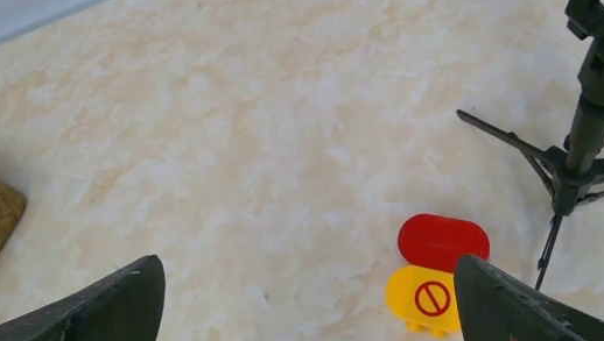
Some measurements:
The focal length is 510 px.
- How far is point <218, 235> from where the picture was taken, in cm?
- roughly 44.8 centimeters
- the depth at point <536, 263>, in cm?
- roughly 34.8 centimeters
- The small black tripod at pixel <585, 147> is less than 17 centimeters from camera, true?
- no
